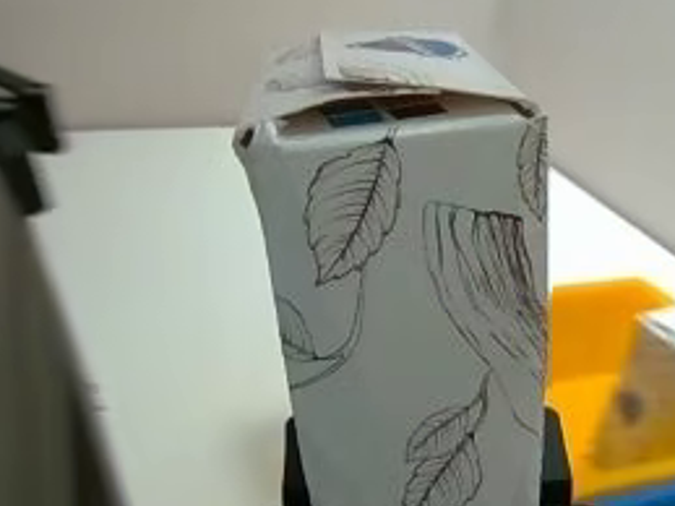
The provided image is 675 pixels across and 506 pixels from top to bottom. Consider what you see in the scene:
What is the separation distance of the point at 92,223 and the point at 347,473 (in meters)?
0.736

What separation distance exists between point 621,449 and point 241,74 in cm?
60.9

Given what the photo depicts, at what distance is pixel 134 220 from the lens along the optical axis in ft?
2.753

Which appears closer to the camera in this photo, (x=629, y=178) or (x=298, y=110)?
(x=298, y=110)

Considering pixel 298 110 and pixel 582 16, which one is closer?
pixel 298 110

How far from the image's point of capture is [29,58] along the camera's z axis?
37.09 inches

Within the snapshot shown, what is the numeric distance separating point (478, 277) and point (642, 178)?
77.9 cm

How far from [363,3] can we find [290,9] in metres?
0.076

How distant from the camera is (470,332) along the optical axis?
0.119 metres

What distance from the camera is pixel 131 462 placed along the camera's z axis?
569 millimetres

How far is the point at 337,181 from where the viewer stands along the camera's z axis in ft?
0.357

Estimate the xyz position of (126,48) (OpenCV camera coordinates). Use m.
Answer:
(-0.192, -0.186, 0.967)

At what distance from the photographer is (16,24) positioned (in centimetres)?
92.4

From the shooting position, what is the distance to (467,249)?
11.3 cm

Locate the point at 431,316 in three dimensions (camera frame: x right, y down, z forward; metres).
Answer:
(0.011, 0.007, 0.117)

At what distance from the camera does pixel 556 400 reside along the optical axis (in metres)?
0.605

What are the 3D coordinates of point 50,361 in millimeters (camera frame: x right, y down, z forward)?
(-289, 111, 1047)

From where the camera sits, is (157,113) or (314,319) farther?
(157,113)

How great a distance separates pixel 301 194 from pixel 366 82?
1.6 cm

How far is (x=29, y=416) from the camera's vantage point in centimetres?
106.7

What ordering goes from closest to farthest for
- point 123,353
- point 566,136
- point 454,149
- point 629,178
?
1. point 454,149
2. point 123,353
3. point 629,178
4. point 566,136

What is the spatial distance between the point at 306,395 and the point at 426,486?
0.020 m

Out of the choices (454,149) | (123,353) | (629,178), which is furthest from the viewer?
(629,178)
